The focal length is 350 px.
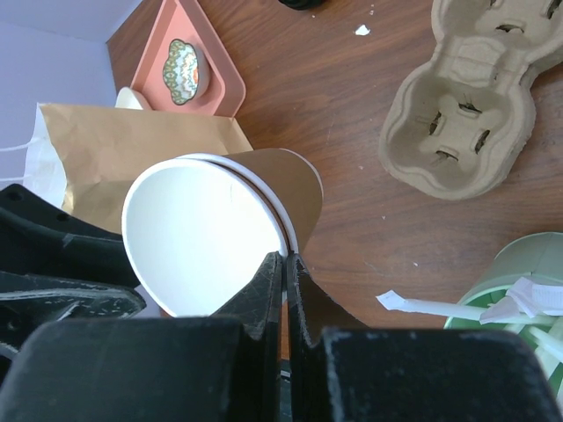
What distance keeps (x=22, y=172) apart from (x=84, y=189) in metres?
0.487

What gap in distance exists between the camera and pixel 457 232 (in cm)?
36.2

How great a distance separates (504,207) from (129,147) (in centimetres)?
40.5

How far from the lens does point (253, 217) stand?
0.179 meters

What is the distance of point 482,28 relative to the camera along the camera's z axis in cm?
28.4

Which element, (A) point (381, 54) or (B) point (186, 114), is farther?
(B) point (186, 114)

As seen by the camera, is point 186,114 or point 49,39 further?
point 49,39

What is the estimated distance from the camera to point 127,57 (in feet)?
2.521

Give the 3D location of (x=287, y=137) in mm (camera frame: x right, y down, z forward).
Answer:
(-2, -112, 494)

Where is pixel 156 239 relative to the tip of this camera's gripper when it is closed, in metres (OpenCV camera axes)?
(-0.065, -0.006, 0.024)

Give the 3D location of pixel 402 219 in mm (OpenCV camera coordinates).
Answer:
(132, 3, 400)

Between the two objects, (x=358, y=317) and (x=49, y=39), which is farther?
(x=49, y=39)

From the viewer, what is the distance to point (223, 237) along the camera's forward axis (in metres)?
0.188

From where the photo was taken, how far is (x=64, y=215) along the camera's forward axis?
0.224m

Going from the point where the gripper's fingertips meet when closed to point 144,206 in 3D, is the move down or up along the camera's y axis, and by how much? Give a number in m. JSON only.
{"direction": "up", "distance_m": 0.023}

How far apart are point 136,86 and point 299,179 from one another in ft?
2.191

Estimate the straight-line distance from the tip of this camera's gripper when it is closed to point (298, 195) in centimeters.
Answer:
2.8

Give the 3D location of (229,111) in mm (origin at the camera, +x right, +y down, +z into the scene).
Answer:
(-93, -165, 543)

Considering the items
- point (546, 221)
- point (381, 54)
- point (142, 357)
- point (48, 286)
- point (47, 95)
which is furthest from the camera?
point (47, 95)

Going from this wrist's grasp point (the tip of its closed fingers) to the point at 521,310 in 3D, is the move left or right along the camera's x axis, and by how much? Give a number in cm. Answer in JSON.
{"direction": "right", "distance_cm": 10.2}

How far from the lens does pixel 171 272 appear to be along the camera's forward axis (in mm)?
178

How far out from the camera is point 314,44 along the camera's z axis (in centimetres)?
43.9

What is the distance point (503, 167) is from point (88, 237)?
298 mm

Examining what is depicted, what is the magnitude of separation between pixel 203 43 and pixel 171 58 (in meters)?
0.071

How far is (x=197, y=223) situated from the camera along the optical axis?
18.3cm

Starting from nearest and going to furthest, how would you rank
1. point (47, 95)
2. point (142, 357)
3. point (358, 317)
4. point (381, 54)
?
point (142, 357) < point (381, 54) < point (358, 317) < point (47, 95)

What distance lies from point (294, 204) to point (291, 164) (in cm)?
2.7
